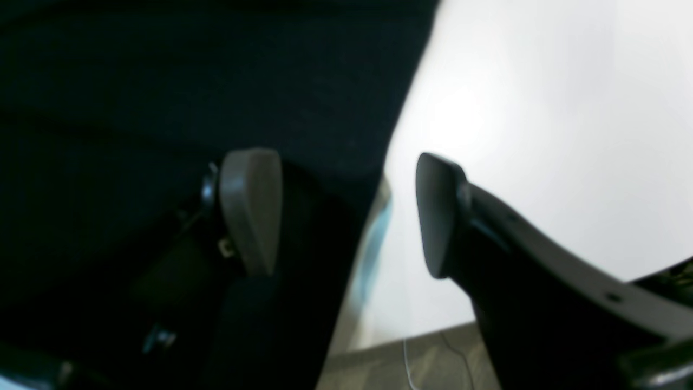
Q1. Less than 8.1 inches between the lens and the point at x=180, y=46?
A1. Yes

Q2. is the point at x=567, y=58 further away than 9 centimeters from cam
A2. Yes

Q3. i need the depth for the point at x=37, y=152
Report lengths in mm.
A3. 103 millimeters from the camera.

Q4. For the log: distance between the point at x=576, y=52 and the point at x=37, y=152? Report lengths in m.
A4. That's roughly 0.236 meters.

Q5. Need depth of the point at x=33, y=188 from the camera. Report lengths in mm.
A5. About 103 millimeters.

